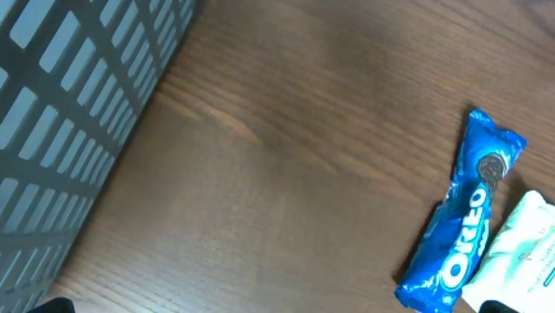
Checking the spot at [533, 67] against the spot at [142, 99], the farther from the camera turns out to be the spot at [533, 67].
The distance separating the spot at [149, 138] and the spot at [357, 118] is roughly 7.7 in.
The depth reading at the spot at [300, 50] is 16.1 in.
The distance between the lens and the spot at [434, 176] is 15.5 in.
